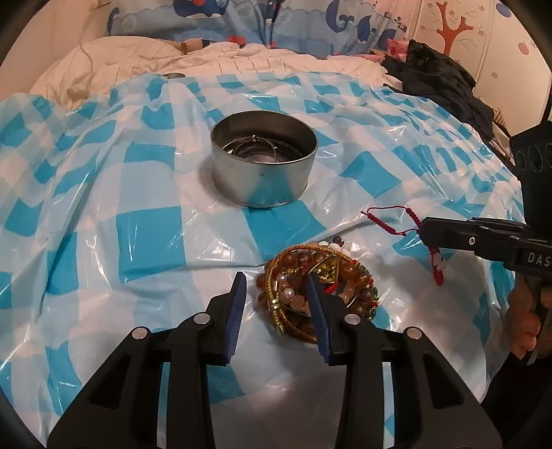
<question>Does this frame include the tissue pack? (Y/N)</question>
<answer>N</answer>
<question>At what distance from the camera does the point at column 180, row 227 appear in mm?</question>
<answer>149mm</answer>
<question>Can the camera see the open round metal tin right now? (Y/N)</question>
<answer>Y</answer>
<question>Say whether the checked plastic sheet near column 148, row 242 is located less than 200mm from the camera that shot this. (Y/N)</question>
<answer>Y</answer>
